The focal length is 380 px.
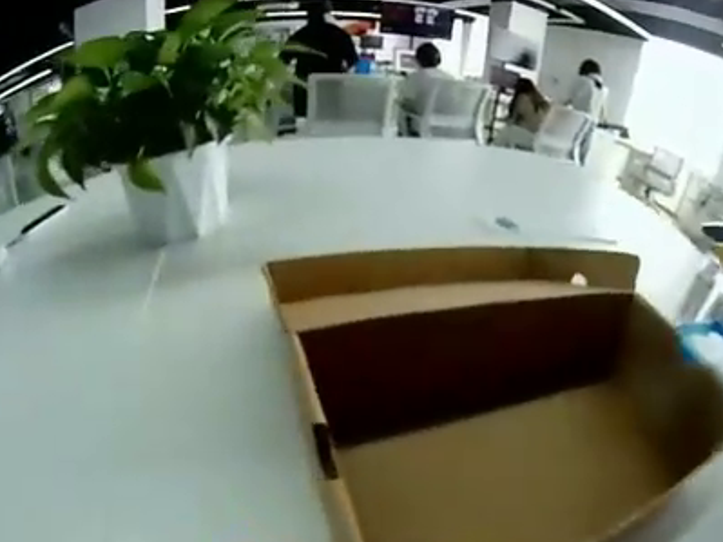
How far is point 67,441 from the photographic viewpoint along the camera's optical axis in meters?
0.216

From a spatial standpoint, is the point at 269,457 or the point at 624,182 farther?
the point at 624,182

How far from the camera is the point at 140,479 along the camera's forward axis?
7.88 inches

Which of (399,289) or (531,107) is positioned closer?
(399,289)

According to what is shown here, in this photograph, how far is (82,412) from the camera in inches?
9.49

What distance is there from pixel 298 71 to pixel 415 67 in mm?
864

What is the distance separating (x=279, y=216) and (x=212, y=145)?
15.2cm

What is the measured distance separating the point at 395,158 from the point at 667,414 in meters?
0.737

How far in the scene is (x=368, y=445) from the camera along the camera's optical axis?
235 mm

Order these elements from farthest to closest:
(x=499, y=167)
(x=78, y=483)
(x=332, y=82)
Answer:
(x=332, y=82)
(x=499, y=167)
(x=78, y=483)

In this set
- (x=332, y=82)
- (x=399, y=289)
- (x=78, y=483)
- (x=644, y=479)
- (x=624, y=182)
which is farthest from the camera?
(x=624, y=182)

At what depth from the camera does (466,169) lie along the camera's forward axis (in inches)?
32.81

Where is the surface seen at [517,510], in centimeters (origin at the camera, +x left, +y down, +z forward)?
(-10.3, 14.7, 19.4)

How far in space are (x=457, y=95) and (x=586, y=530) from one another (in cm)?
279.3

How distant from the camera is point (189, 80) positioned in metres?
0.374

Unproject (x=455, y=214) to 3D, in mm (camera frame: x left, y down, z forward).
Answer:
(-146, -93, 589)

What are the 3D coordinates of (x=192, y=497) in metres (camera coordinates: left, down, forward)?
(0.110, 0.138, 0.195)

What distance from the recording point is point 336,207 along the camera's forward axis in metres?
0.577

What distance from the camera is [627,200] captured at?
36.24 inches

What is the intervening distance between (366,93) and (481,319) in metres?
1.991

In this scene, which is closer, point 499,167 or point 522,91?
point 499,167

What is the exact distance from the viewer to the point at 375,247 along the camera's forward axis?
0.474 meters

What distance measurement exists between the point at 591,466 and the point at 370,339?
0.643 ft
